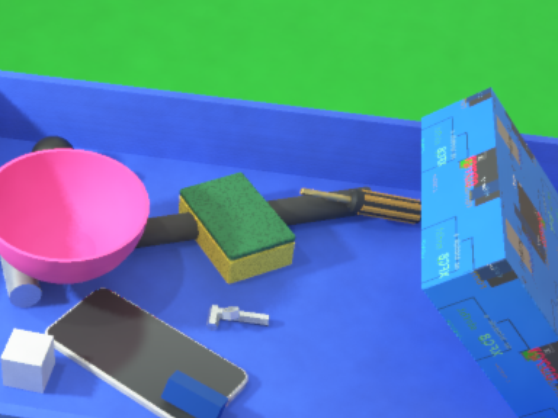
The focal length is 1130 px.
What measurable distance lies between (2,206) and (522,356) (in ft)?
1.396

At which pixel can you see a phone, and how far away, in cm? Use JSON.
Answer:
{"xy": [141, 354], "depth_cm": 87.5}

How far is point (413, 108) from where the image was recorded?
2458 mm

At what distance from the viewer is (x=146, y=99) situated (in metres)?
1.040

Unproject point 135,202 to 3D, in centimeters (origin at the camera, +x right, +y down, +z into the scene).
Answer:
(-11.8, -0.6, 92.9)

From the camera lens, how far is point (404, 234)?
1029mm

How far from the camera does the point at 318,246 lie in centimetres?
100.6

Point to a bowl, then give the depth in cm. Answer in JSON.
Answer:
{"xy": [64, 214], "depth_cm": 95.3}

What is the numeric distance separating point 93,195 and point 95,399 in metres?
0.192

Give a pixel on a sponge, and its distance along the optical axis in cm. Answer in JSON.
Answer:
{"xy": [237, 227], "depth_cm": 96.4}

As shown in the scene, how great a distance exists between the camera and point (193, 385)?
2.739ft

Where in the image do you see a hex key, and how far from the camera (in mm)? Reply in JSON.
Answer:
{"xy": [243, 318], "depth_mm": 919}

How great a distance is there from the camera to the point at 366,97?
8.112 ft

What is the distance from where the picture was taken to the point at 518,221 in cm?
82.4

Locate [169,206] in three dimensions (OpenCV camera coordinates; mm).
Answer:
(-100, -2, 1027)

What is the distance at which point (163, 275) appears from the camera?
0.958 m

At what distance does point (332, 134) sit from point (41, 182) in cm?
27.3

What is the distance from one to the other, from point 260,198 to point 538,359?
0.292 m
